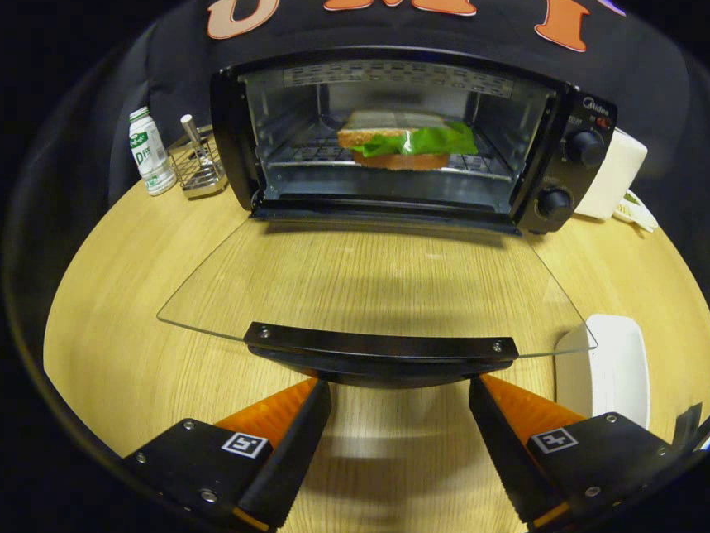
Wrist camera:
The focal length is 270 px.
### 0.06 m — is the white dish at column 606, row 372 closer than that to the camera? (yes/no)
No

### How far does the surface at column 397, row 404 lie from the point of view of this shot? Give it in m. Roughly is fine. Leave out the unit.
0.16

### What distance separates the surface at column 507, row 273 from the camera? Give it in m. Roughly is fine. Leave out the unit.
0.22

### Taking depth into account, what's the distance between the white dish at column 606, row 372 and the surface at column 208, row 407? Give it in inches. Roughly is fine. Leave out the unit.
11

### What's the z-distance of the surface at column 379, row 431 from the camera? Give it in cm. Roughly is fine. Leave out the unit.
15

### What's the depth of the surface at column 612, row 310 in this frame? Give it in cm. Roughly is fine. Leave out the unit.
17

